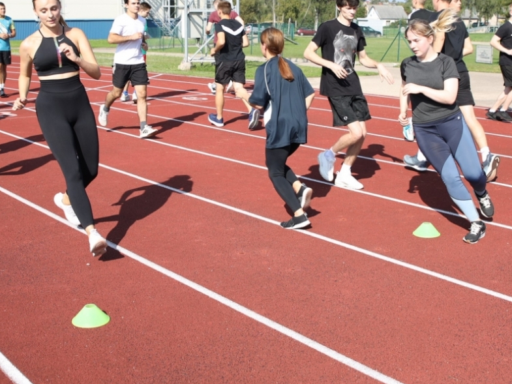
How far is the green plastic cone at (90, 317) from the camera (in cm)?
427.3
